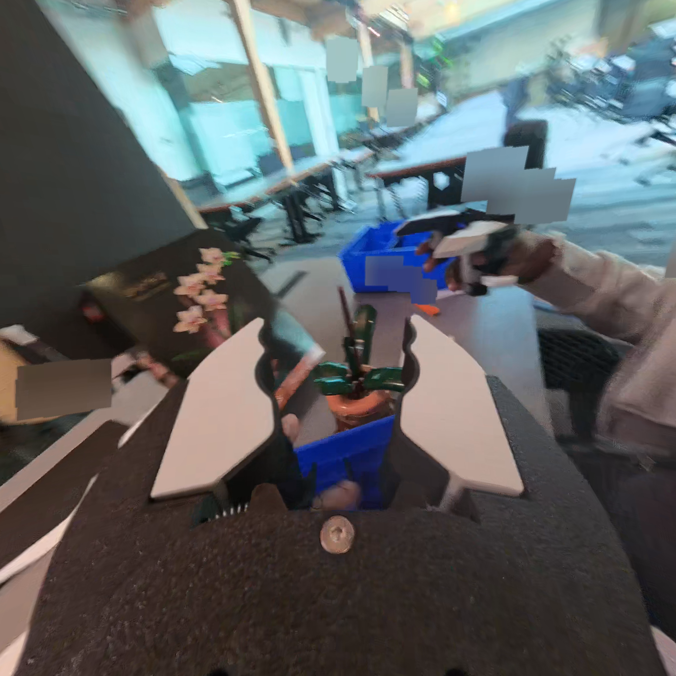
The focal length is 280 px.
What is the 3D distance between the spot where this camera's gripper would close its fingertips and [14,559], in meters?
0.52

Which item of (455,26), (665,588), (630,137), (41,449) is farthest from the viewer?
(455,26)

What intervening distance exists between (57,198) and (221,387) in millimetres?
419

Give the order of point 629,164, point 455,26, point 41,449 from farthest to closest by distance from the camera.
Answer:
point 455,26, point 629,164, point 41,449

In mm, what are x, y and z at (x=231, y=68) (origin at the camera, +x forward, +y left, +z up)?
(4975, 1874, 4734)

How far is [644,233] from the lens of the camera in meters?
1.88

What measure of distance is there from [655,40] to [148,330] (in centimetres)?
462.3

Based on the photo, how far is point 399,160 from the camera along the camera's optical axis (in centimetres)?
187.1

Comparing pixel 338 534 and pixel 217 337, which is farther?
pixel 217 337

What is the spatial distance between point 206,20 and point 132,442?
6985 mm

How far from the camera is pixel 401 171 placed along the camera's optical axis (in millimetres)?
1678

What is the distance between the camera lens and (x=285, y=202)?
10.663ft

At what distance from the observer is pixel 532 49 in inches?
169.85

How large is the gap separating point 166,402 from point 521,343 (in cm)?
48.4

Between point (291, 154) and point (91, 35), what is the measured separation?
2.77 meters

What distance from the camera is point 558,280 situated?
1.203 feet

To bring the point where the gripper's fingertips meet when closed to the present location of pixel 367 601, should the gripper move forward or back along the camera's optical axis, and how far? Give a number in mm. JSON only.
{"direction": "back", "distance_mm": 102}

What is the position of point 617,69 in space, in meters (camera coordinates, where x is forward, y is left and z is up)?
(3.911, -3.852, 3.707)

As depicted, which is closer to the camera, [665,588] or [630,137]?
[665,588]

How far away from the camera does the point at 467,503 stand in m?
0.06

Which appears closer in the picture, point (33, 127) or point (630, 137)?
point (33, 127)

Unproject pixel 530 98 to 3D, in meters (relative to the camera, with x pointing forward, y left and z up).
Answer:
(4.468, -3.026, 3.769)

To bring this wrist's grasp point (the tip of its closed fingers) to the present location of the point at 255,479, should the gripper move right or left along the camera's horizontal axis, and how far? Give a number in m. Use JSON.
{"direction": "left", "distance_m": 0.020}

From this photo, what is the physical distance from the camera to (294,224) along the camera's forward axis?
340.7 centimetres

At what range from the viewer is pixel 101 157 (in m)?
0.37

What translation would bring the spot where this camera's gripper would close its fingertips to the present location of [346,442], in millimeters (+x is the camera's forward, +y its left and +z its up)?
(119, -8, -106)

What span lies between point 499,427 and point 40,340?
0.43 meters
